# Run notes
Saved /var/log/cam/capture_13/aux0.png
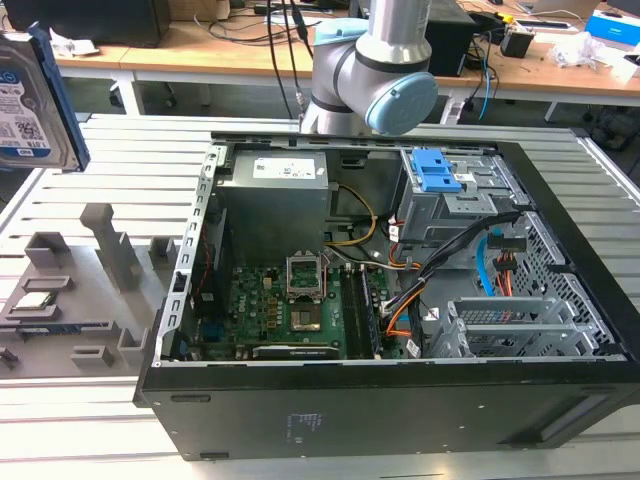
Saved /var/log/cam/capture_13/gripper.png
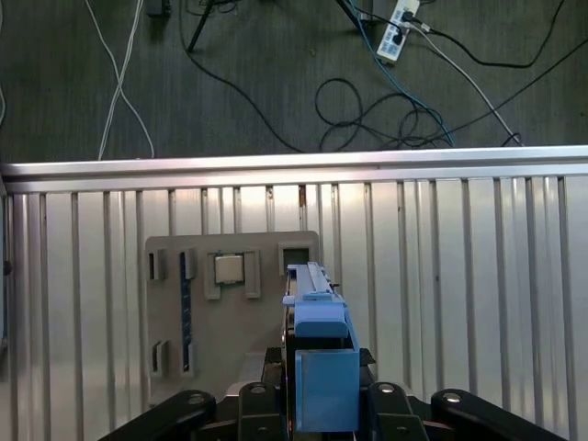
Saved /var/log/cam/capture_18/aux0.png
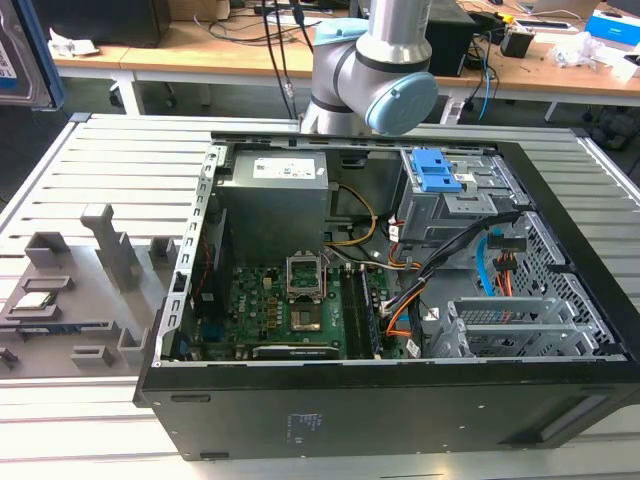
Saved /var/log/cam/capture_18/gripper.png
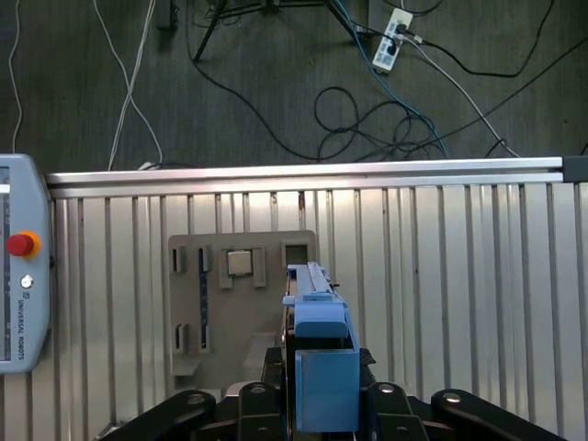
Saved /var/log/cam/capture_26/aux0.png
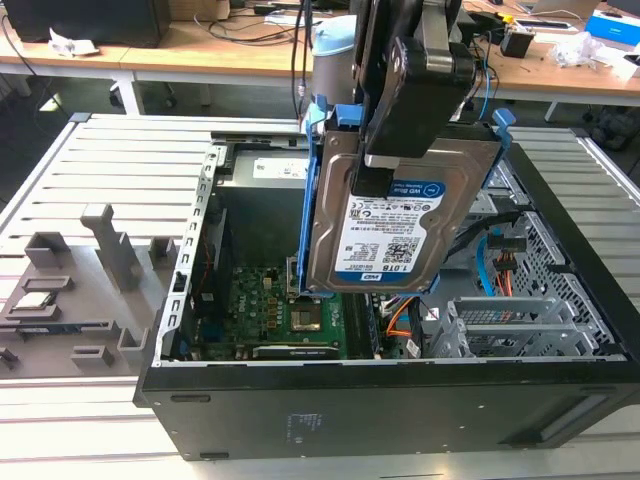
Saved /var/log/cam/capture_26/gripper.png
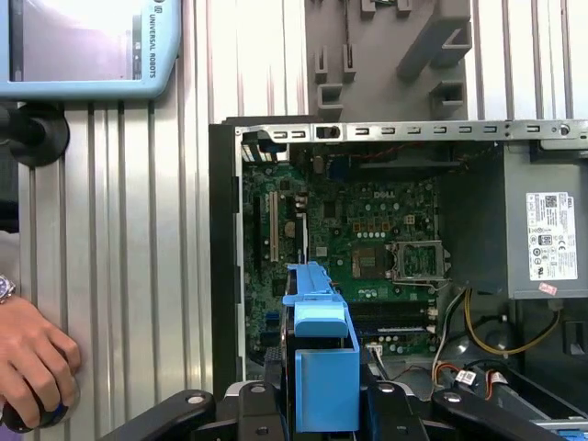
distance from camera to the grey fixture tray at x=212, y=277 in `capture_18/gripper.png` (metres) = 0.511
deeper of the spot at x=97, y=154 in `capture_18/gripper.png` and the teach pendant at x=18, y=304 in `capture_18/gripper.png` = spot at x=97, y=154 in `capture_18/gripper.png`
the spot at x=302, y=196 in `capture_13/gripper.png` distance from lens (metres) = 0.449
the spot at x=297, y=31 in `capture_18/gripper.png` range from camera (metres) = 1.371
